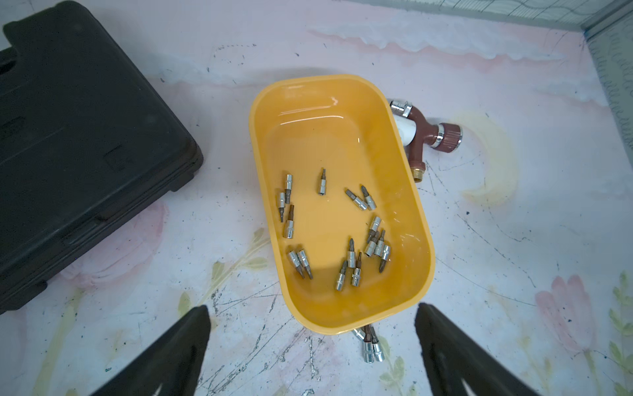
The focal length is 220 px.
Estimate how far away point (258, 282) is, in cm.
25.6
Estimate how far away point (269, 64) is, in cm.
31.7
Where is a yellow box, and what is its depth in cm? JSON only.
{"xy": [321, 122], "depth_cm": 30.6}
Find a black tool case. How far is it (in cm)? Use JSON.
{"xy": [97, 147], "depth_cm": 19.3}
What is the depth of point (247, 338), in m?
0.243
